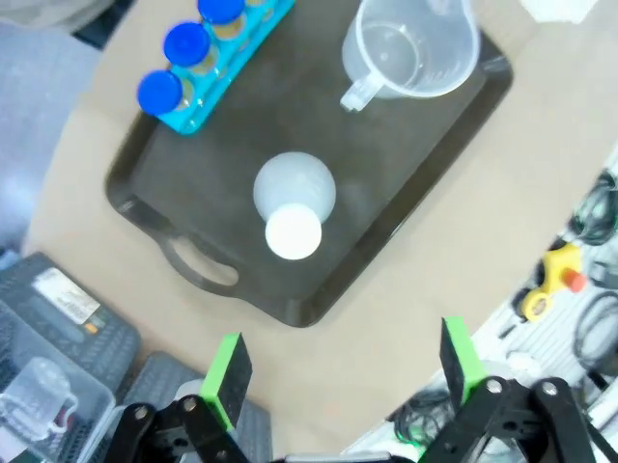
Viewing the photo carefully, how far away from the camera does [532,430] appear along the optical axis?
0.076 metres

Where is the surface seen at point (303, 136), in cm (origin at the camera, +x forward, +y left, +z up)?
(34.9, 0.9, 10.3)

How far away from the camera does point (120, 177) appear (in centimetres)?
34.1

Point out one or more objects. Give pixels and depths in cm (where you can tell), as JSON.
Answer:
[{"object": "beaker", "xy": [415, 48]}, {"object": "flask", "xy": [293, 207], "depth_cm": 23.3}, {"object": "tubes", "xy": [186, 43], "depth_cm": 21.0}]

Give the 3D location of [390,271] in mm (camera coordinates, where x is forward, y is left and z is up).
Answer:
(412, -93, -41)

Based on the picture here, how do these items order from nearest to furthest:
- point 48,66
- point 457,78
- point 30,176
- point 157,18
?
point 457,78 < point 157,18 < point 48,66 < point 30,176

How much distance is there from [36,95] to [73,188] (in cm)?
128.6

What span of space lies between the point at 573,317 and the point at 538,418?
771 mm

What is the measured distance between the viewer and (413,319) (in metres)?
0.437

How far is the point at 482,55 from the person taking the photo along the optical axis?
0.315m

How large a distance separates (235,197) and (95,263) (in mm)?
214

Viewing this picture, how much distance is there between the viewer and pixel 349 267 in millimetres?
387

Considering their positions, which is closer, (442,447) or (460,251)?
(442,447)

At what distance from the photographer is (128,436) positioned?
8.3cm

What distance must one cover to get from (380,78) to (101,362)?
399mm

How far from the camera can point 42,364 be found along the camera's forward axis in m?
0.416

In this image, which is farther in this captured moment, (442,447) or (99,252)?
(99,252)

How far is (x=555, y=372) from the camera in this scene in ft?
2.244
